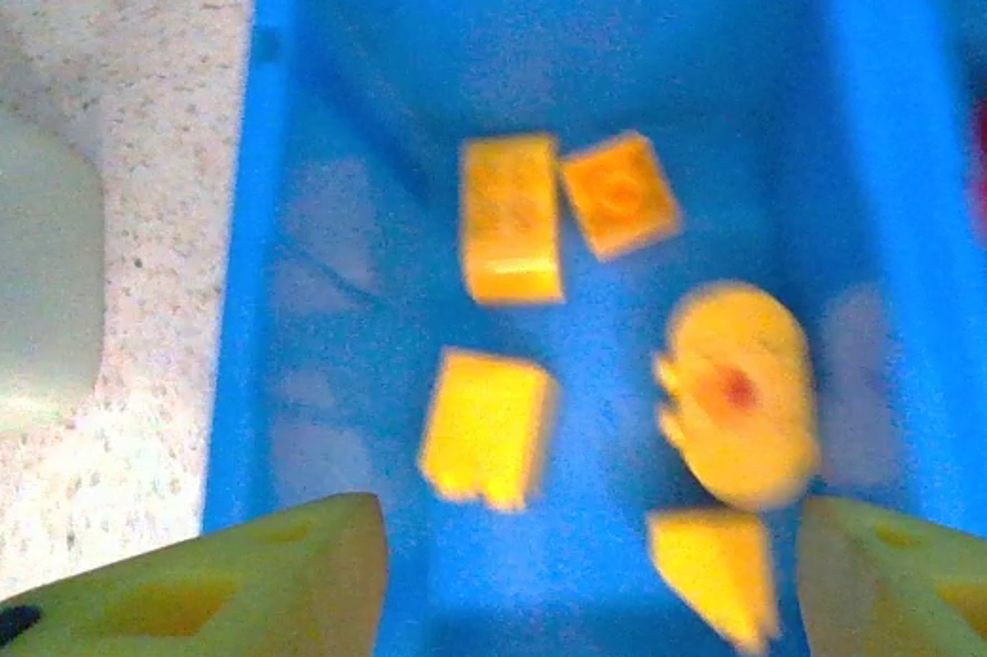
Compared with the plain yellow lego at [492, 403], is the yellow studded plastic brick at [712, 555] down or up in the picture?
down
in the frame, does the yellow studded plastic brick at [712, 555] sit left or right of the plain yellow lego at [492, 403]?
right
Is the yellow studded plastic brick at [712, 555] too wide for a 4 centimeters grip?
No.
